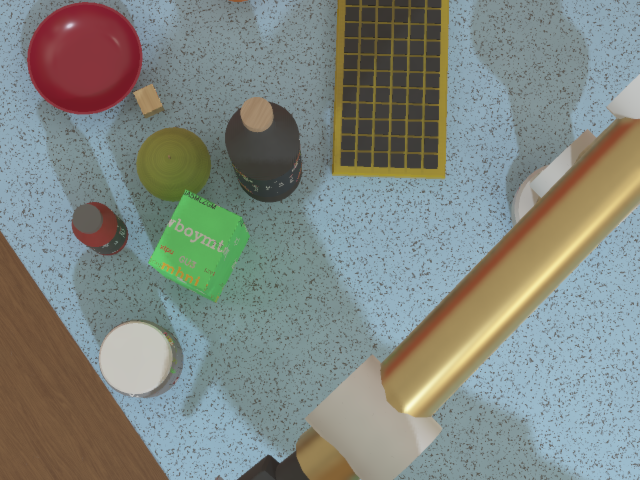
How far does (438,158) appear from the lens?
152.5cm

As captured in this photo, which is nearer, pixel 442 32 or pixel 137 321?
pixel 137 321

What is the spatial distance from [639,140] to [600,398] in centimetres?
46.3

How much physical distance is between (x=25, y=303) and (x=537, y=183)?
1.356 metres

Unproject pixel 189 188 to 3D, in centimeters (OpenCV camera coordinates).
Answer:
(-14.5, -5.7, 147.6)

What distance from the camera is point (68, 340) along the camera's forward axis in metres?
2.438

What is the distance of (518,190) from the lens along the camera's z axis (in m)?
1.505

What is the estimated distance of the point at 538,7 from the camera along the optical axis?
1561 millimetres

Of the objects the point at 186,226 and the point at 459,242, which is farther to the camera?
the point at 459,242

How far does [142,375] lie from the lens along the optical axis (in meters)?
1.406

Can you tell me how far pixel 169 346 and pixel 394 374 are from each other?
34.4 centimetres

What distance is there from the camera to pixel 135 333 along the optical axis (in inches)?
55.58

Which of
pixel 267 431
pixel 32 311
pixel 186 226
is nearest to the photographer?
pixel 186 226

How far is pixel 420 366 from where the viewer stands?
1143 millimetres

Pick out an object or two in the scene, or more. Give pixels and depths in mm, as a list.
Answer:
- jar [140,359]: 1408 mm
- block [148,101]: 1527 mm

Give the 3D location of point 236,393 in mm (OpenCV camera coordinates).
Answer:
(-94, 174, 1506)

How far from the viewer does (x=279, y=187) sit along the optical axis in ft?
4.744

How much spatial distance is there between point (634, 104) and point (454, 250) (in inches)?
16.98
